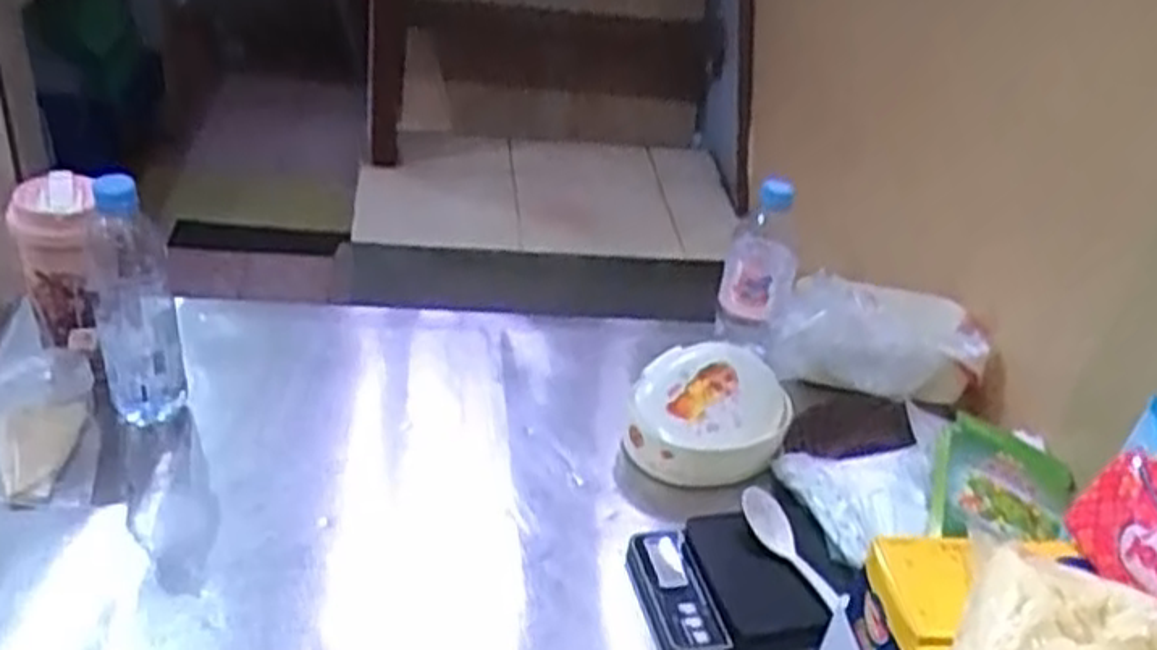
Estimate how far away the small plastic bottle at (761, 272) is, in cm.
105.5
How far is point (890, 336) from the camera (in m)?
1.095
